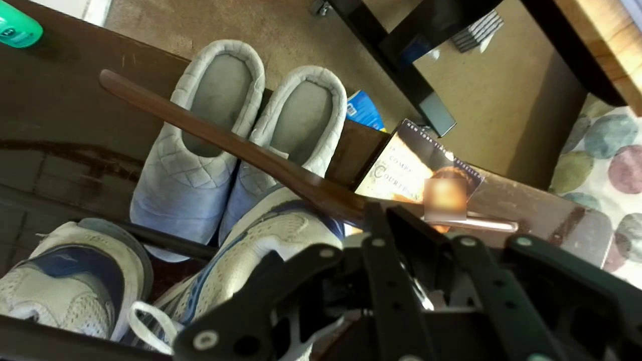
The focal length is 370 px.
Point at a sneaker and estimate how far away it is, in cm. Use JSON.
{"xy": [72, 289], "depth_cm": 21.9}
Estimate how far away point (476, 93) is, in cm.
134.0
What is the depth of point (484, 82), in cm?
134.1
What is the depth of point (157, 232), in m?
0.309
